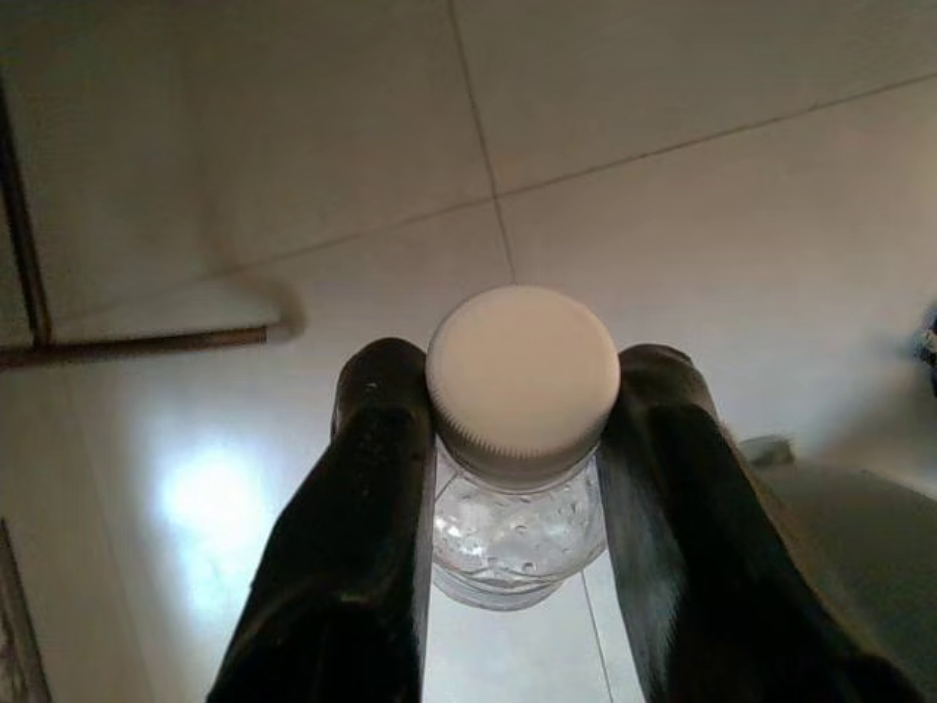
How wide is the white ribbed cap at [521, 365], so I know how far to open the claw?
Around 2.7 cm

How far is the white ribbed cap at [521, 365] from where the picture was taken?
Around 8.4 cm

